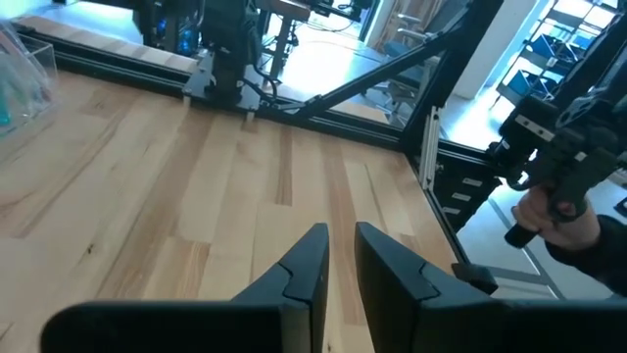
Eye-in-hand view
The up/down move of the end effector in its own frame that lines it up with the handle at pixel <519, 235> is 0.145 m down.
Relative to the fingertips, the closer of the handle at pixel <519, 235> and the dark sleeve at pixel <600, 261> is the handle.
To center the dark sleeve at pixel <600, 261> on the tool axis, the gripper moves 0.339 m to the right and 0.171 m down.
